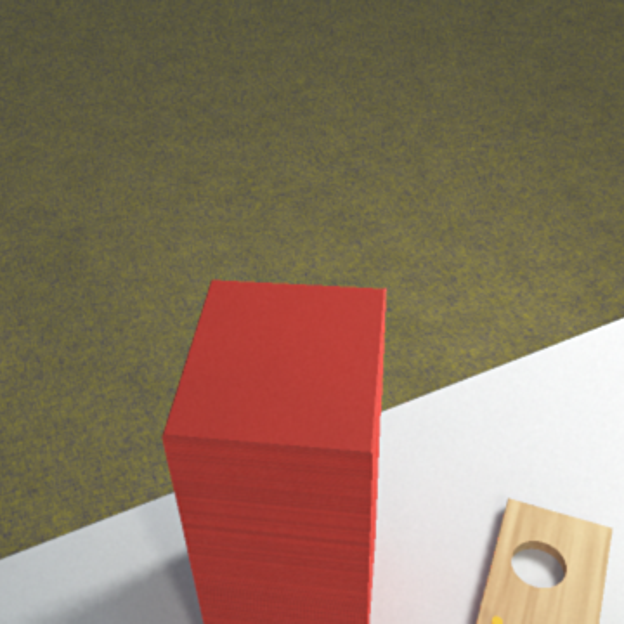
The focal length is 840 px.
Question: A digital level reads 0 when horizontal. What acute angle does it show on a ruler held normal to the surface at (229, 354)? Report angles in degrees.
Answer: 90 degrees

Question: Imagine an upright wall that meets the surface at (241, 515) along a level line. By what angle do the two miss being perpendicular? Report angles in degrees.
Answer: 90 degrees

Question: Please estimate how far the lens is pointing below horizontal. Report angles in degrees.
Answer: 42 degrees

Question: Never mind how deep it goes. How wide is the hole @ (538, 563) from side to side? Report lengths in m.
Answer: 0.031 metres

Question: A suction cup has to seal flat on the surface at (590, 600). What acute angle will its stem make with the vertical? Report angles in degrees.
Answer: 0 degrees

